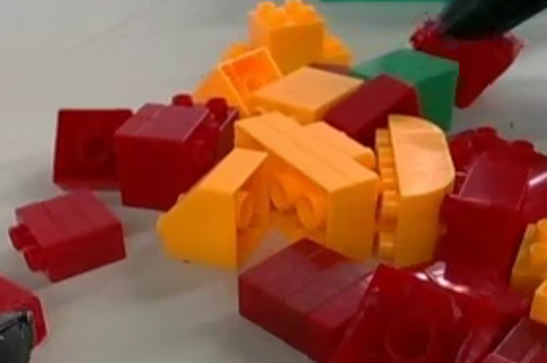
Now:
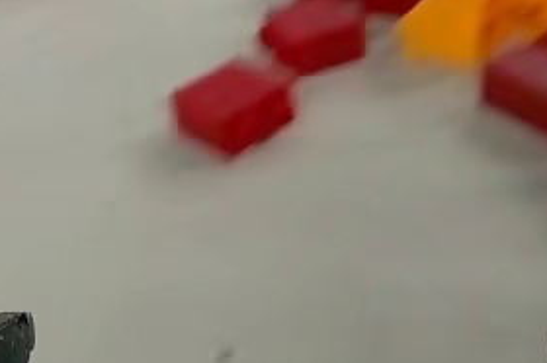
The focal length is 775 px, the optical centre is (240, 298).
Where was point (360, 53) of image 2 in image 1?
[120, 255]
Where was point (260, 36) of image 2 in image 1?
[18, 233]
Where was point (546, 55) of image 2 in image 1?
[300, 264]
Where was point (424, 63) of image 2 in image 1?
[184, 265]
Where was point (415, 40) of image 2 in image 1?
[173, 241]
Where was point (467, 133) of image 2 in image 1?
[225, 350]
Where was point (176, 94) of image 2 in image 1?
out of view
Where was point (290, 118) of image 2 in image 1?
[39, 334]
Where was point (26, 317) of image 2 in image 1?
on the gripper
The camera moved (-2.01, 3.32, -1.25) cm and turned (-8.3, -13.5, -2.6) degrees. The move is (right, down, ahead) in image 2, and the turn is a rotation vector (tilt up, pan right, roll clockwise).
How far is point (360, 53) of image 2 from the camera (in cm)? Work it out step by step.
In image 1: (120, 255)
Lens distortion: small
Corrected for the turn = (120, 255) rotated by (8.3, 13.5, 2.6) degrees = (308, 140)
Shift in y = 140 - 53 = 87 px
Pixels from centre = 140 - 298 = -158 px
Depth = (focal length * move down - pixels from centre * move ahead) / shift = (775 * 3.32 - (-158) * (-1.25)) / 87 = (2573 - 197.5) / 87 = 2375.5 / 87 = 27.3 cm
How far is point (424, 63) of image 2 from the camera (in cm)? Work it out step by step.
In image 1: (184, 265)
Lens distortion: small
Corrected for the turn = (184, 265) rotated by (8.3, 13.5, 2.6) degrees = (373, 151)
Shift in y = 151 - 63 = 88 px
Pixels from centre = 151 - 298 = -147 px
Depth = (focal length * move down - pixels from centre * move ahead) / shift = (775 * 3.32 - (-147) * (-1.25)) / 88 = (2573 - 183.75) / 88 = 2389.25 / 88 = 27.2 cm
